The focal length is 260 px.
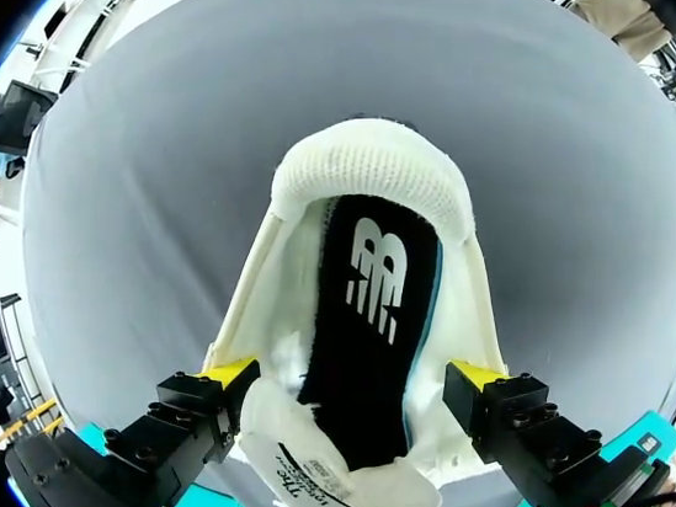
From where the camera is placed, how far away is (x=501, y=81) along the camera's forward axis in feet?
0.47

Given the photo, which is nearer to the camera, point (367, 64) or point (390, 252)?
point (390, 252)

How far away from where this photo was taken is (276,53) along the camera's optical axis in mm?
159

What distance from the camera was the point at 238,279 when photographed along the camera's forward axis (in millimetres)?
173

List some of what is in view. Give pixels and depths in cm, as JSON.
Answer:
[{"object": "padded heel collar", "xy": [371, 180], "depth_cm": 8.7}]

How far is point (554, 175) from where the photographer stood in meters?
0.14

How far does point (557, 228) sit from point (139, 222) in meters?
0.34

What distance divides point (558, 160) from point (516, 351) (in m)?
0.16

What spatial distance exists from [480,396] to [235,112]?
0.728 ft

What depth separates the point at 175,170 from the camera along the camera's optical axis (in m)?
0.17

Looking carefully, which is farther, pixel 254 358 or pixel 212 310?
pixel 212 310

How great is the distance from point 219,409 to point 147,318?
184mm

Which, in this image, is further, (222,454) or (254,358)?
(254,358)

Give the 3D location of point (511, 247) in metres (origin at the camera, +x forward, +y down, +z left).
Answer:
(0.152, -0.005, -0.120)

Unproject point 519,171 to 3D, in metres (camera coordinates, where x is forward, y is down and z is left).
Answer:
(0.148, -0.061, -0.129)

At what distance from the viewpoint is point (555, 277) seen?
0.15 m

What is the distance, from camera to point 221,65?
0.538 feet

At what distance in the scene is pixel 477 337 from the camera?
0.295 feet
